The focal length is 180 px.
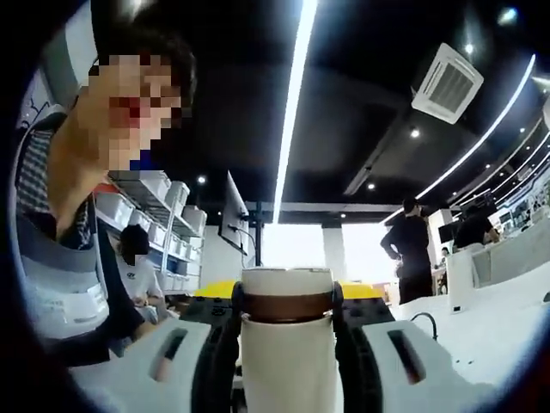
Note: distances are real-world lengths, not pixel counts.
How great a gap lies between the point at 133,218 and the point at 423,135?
13.708ft

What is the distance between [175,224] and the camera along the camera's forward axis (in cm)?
248.0

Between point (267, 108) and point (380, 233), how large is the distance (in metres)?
4.922

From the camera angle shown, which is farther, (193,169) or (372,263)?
(372,263)

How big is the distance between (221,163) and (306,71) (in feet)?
7.015

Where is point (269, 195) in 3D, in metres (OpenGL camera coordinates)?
(-0.334, 0.120, -4.081)

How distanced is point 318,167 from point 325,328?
3340 millimetres

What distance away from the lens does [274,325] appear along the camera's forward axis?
0.081 metres

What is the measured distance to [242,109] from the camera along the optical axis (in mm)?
2167

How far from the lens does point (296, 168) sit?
3.320 metres

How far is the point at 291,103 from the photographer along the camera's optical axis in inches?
66.91

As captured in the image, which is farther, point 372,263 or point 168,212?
point 372,263

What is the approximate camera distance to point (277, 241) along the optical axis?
4.854 metres

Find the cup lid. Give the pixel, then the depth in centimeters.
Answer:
(287,293), 8.6 centimeters

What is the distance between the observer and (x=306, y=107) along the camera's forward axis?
2.166 meters

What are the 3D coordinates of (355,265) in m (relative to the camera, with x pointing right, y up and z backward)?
(2.003, -1.815, -4.624)

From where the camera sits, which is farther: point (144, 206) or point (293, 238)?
point (293, 238)

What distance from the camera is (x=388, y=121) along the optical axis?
7.224 ft
